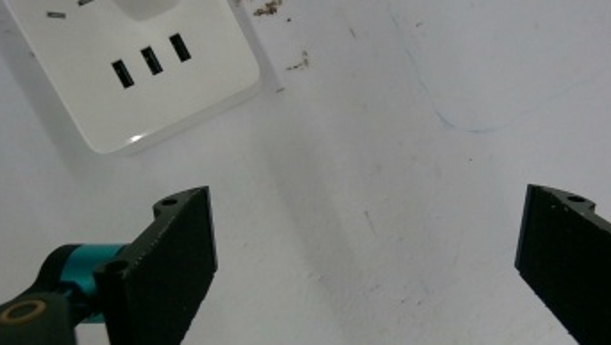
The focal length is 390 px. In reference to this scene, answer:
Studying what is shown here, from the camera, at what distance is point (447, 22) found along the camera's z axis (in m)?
0.22

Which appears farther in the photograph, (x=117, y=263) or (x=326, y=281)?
(x=326, y=281)

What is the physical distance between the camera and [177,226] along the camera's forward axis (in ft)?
0.27

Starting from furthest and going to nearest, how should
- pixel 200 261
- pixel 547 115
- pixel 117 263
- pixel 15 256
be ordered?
pixel 547 115 > pixel 15 256 > pixel 200 261 > pixel 117 263

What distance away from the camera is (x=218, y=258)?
0.698ft

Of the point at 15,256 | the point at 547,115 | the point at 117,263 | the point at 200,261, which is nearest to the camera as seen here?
the point at 117,263

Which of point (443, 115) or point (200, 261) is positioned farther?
point (443, 115)

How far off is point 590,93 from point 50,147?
1.015 ft

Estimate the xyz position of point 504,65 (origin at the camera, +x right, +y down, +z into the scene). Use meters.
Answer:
(0.118, -0.064, 0.226)

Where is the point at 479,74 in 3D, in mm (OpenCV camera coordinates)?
(102, -58, 224)

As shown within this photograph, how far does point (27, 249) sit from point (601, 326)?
240mm

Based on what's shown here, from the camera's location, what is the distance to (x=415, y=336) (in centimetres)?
22.5

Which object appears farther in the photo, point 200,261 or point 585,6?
point 585,6

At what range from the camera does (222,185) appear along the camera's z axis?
212mm

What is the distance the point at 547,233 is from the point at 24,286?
0.24 m

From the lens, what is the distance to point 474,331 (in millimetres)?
228

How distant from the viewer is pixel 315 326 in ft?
0.72

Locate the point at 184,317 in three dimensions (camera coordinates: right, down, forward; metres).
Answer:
(-0.026, 0.031, 0.084)

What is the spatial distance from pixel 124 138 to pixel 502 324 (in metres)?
0.24

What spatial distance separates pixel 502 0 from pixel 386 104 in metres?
0.09

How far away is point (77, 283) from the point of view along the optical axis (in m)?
0.07

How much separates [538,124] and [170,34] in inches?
8.29

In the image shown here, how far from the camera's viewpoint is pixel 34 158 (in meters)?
0.20
